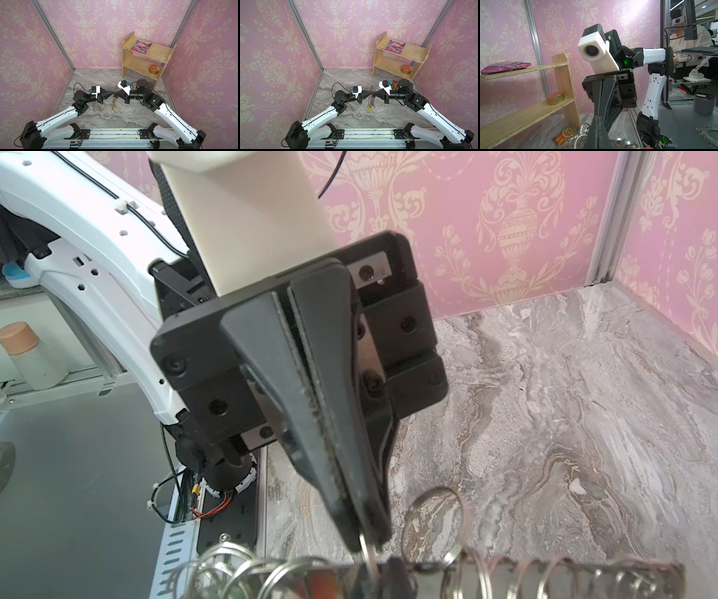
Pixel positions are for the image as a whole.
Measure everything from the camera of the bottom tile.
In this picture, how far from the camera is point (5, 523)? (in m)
Maybe 0.557m.
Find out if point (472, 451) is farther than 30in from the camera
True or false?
false
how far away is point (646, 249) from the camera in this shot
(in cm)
I'd estimate 70.4cm.
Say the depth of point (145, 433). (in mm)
It's roughly 641mm from the lens.
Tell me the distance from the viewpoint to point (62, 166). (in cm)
About 30.9cm from the camera.
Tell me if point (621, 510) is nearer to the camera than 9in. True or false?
false
